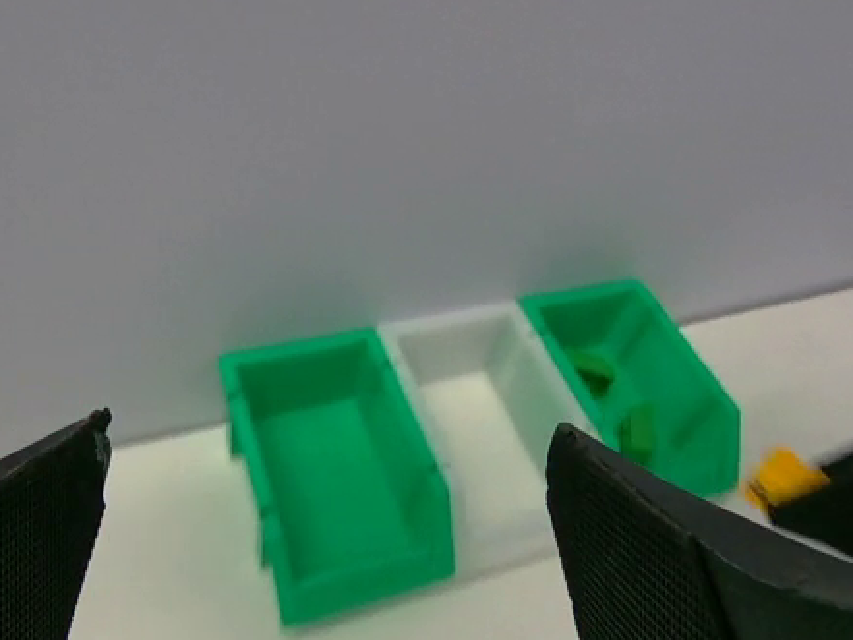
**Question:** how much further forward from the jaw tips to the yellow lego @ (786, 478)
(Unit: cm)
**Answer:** 11.6

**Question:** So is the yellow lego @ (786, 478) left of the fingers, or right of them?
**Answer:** right

